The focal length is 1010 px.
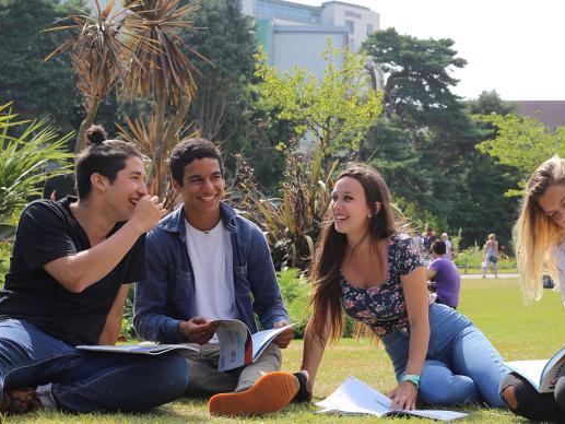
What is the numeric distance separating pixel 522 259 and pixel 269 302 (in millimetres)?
1510

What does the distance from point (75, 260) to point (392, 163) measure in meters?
45.6

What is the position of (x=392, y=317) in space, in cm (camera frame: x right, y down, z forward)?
(61, 58, 552)

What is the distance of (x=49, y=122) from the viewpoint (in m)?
48.7

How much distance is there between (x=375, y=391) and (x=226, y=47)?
47360 mm

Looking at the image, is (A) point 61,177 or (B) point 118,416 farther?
(A) point 61,177

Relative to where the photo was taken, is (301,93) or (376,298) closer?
(376,298)

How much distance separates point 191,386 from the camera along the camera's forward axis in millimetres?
5540

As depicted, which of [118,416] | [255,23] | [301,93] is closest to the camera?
[118,416]

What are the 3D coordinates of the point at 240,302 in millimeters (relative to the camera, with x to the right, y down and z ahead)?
(-234, 509, 5706)

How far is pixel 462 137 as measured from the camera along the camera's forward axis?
5716 cm

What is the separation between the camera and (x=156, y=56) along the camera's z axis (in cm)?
1580

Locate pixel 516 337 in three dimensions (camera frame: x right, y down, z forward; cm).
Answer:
(270, 145, 1155)

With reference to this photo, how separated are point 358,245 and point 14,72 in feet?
147

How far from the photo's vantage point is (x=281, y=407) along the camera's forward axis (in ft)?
15.9

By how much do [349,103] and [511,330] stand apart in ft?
100

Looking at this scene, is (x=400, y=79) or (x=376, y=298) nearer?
(x=376, y=298)

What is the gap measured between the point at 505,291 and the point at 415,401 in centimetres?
1989

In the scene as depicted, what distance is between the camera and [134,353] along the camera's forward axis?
4.76 meters

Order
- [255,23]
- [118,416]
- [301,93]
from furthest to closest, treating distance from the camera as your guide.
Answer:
[255,23], [301,93], [118,416]

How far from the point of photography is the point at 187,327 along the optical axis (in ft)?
17.0

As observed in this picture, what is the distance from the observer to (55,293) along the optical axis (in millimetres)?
4967

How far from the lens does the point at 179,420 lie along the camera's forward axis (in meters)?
4.62
